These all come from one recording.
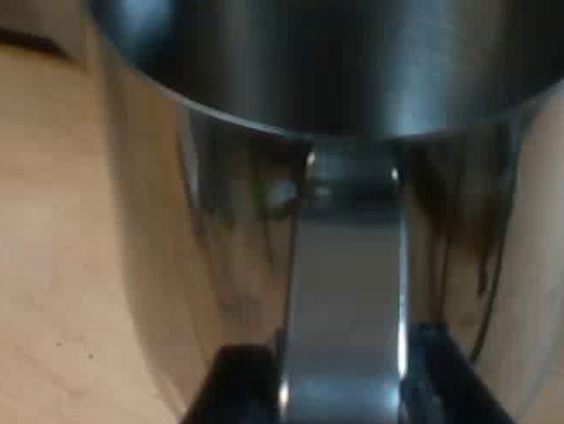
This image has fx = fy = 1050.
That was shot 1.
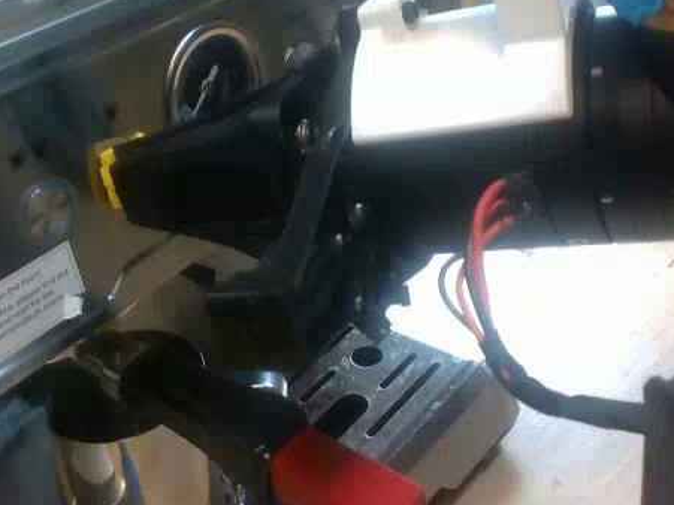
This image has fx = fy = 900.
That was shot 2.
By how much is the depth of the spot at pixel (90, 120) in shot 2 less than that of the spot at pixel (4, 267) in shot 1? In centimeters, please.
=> 8.8 cm
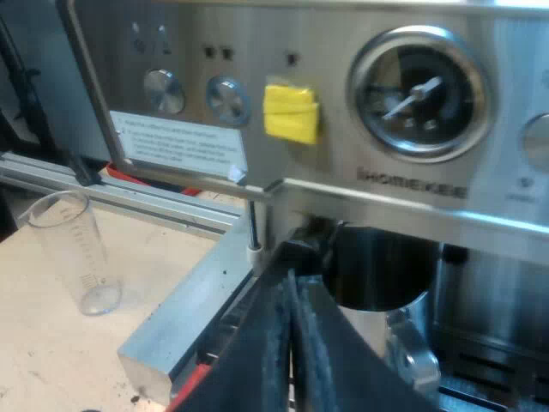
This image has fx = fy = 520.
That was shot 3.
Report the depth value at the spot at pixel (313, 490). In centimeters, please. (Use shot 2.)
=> approximately 27.3 cm
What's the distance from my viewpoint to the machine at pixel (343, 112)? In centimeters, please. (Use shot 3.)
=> approximately 18.6 cm
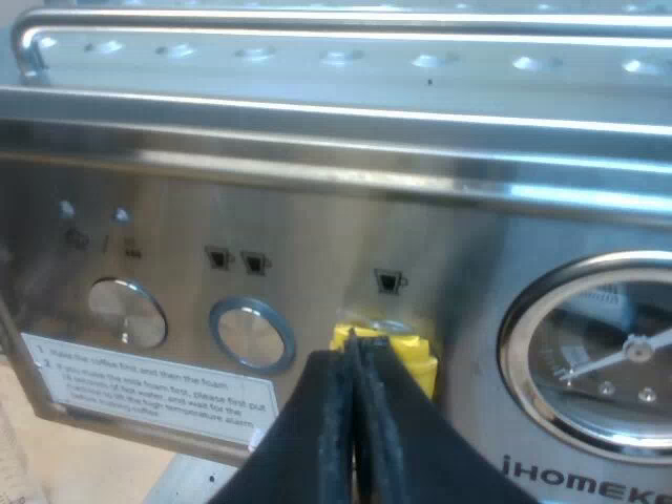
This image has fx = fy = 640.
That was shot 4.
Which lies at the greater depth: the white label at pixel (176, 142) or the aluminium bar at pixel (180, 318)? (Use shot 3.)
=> the aluminium bar
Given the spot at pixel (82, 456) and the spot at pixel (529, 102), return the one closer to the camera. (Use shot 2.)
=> the spot at pixel (529, 102)
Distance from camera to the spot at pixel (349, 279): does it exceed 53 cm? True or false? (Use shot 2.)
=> false
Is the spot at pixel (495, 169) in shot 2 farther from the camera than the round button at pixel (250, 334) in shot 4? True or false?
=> true
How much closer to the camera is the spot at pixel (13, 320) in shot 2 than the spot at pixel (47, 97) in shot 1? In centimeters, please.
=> 12.1 cm
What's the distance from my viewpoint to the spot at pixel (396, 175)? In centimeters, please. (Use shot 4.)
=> approximately 10.6 cm
